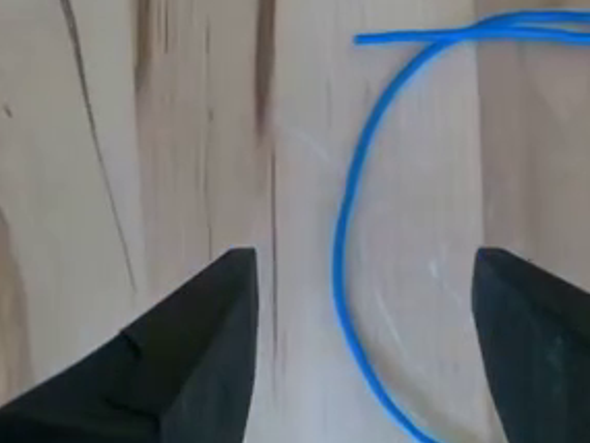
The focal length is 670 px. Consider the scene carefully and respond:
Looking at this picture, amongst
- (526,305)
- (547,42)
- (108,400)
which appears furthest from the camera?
(547,42)

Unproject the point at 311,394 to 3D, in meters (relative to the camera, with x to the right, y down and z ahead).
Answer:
(0.004, 0.044, 0.178)

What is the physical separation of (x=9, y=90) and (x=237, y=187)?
6.3 centimetres

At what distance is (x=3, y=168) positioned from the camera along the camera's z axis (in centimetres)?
17.3

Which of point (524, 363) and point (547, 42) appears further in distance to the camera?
point (547, 42)

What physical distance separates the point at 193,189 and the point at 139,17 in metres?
0.045

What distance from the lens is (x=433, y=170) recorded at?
170 millimetres

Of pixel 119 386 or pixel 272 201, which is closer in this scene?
pixel 119 386

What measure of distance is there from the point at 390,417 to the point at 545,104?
3.53 inches

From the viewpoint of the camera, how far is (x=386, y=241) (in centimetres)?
17.3

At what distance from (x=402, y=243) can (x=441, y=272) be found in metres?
0.013

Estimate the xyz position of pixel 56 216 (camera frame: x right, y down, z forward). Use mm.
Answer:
(-61, -2, 174)

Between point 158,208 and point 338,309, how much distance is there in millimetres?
53

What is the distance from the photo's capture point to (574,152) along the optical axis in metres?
0.168

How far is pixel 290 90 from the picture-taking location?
16.8 cm

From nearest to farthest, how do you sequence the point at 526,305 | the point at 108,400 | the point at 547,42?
1. the point at 108,400
2. the point at 526,305
3. the point at 547,42

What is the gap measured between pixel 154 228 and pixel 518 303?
10.7cm

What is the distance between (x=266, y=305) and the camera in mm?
175

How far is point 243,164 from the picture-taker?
17.1 cm

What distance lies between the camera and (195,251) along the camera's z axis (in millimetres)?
175

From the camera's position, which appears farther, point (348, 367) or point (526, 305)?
point (348, 367)

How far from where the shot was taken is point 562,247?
0.562 ft

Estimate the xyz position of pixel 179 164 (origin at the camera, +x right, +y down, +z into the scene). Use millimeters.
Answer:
(-29, -15, 171)
